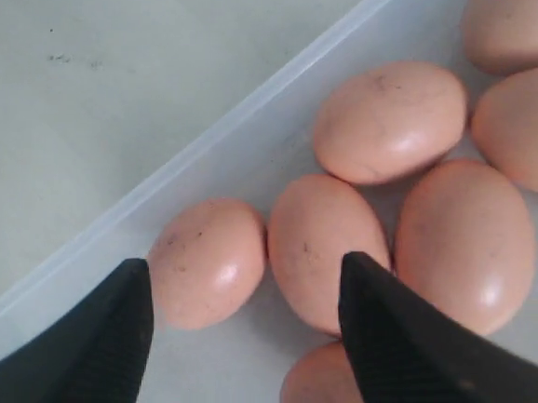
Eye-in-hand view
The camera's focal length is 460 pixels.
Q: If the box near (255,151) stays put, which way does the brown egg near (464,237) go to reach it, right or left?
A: Left.
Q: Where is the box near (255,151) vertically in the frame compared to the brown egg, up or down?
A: Up.
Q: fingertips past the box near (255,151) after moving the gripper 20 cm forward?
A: Yes.
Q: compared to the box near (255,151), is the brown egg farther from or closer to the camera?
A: Closer.
